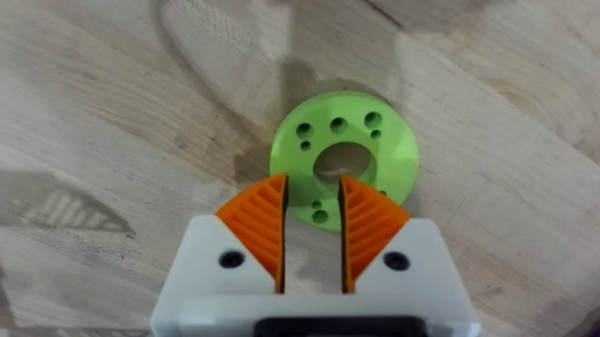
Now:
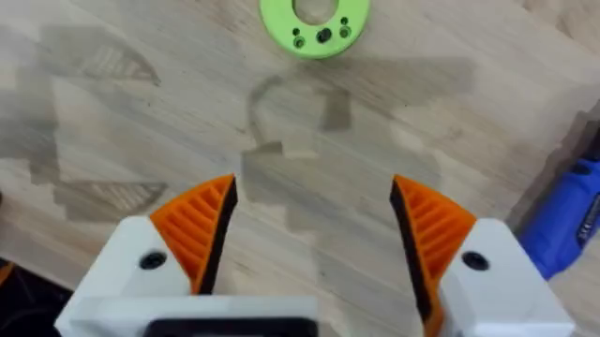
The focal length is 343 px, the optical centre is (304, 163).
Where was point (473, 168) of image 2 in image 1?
[505, 321]
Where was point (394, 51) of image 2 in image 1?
[436, 212]
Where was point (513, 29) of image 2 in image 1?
[585, 193]
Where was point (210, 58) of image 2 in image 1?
[200, 211]
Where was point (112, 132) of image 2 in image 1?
[76, 282]
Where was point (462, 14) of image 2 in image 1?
[528, 175]
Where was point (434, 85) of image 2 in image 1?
[478, 246]
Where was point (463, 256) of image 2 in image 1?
on the gripper
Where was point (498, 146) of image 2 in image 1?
[537, 302]
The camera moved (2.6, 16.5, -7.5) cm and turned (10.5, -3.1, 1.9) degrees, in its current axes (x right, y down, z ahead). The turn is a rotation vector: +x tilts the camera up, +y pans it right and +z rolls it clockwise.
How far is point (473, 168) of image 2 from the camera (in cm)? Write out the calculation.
Match in image 1: (505, 321)
Lens distortion: small
Corrected for the turn = (505, 321) rotated by (-10.5, 3.1, -1.9) degrees = (563, 405)
Shift in y = 405 - 168 = 237 px
Pixels from centre = 405 - 163 = 242 px
Depth = (focal length · move down - pixels from centre · move ahead) / shift = (343 · 16.5 - 242 · (-7.5)) / 237 = (5659.5 - (-1815)) / 237 = 7474.5 / 237 = 31.5 cm
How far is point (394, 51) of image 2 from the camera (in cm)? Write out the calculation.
Match in image 1: (436, 212)
Lens distortion: small
Corrected for the turn = (436, 212) rotated by (-10.5, 3.1, -1.9) degrees = (467, 275)
Shift in y = 275 - 51 = 224 px
Pixels from centre = 275 - 163 = 112 px
Depth = (focal length · move down - pixels from centre · move ahead) / shift = (343 · 16.5 - 112 · (-7.5)) / 224 = (5659.5 - (-840)) / 224 = 6499.5 / 224 = 29.0 cm
